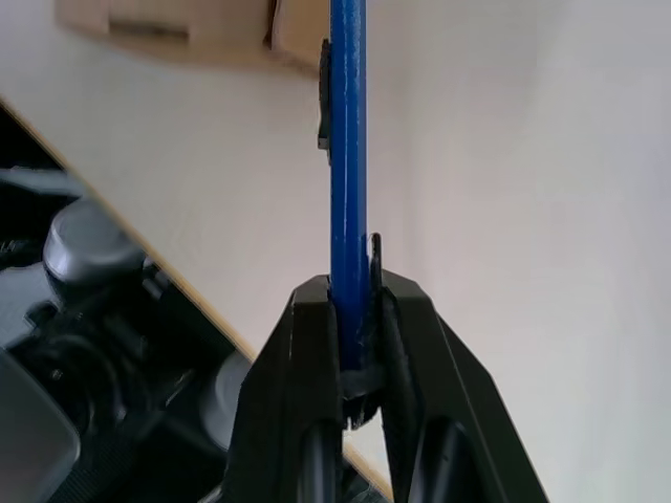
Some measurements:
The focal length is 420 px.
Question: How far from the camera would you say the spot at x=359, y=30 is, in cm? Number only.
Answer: 7.8

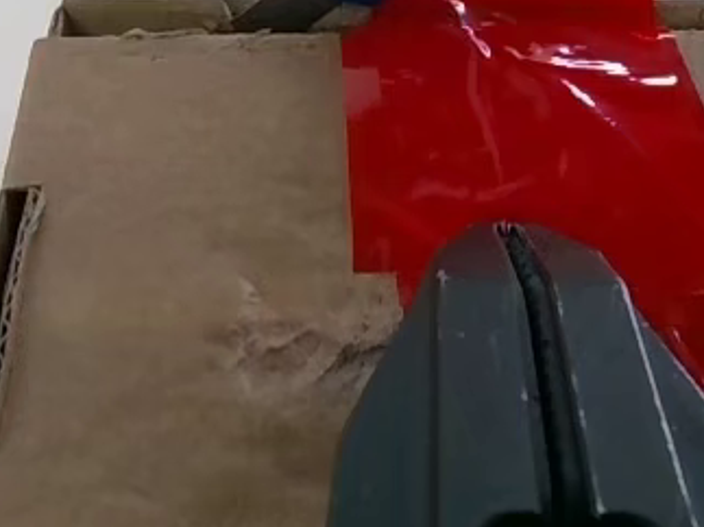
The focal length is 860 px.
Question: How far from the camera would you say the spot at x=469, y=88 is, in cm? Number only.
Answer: 11.6

